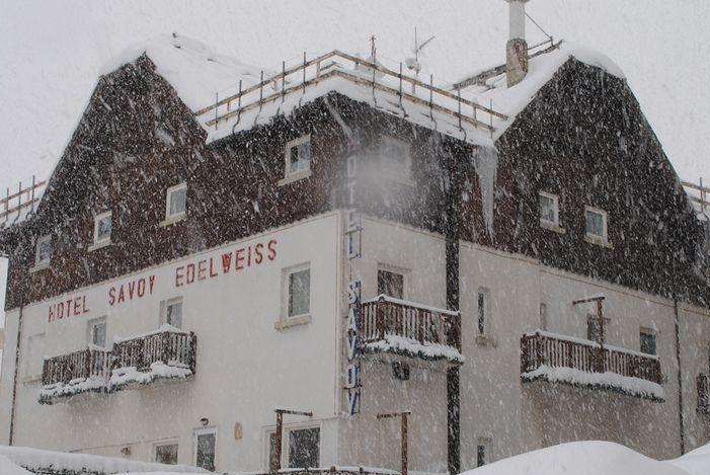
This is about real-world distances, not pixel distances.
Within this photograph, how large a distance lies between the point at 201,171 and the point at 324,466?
8.54 meters

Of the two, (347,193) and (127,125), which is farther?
(127,125)

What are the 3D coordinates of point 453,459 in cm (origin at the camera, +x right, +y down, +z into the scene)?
(200, 452, 2164)

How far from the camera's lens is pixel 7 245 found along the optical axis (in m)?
32.5

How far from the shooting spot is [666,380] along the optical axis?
90.4 feet

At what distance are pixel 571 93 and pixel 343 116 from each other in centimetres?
805

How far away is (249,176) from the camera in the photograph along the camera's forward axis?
950 inches

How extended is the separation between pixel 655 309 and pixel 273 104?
12075 mm

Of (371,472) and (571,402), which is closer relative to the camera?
(371,472)

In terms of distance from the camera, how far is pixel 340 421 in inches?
803

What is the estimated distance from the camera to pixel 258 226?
23.4 m

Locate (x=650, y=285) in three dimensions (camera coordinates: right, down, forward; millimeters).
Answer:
(7904, 1273, 28484)

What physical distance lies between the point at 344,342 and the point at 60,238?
41.3ft

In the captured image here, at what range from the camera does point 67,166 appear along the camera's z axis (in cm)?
2991

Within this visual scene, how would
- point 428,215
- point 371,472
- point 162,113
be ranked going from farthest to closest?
point 162,113 > point 428,215 > point 371,472

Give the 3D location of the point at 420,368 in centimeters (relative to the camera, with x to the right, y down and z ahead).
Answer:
(134, 266, 2163)

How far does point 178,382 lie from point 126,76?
911cm

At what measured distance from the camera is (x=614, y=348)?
81.5ft

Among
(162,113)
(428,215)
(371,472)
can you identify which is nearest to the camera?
(371,472)

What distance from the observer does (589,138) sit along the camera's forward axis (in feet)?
91.9

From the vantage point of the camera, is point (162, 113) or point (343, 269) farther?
point (162, 113)

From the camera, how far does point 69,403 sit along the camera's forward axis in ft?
90.6

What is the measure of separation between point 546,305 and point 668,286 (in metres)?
5.57
